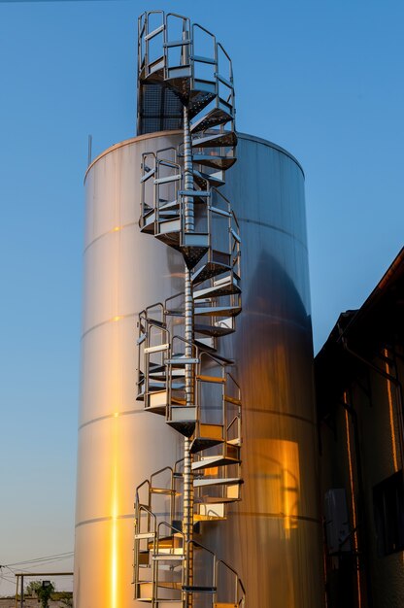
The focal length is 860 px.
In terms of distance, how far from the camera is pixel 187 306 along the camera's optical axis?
39.7 feet

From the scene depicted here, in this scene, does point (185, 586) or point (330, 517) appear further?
point (330, 517)

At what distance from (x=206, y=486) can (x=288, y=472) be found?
1619 millimetres

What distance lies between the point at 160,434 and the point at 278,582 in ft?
8.94

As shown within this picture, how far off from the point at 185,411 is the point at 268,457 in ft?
7.50

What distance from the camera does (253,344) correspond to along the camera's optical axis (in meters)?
13.4

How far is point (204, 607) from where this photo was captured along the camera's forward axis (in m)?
11.8

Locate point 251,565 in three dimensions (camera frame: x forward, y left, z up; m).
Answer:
(12.28, -0.70, -3.74)

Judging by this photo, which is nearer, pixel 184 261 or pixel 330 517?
pixel 184 261

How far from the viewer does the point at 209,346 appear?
42.3 ft

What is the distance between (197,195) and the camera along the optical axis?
12250mm

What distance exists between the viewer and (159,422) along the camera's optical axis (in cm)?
1289

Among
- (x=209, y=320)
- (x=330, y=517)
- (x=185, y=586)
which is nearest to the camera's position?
(x=185, y=586)

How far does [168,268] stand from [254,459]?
128 inches

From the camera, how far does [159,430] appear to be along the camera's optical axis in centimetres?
1284

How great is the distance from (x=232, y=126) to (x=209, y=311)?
115 inches

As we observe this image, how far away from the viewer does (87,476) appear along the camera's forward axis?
13555 millimetres

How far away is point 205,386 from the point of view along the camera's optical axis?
42.0 ft

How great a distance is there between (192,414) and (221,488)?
167cm

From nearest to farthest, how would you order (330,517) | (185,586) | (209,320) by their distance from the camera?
(185,586), (209,320), (330,517)

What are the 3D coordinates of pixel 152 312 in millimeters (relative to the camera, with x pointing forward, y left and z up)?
(13328, 760, -128)

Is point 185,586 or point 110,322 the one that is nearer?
point 185,586

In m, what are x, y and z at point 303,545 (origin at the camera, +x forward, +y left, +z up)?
(13.06, -1.54, -3.67)
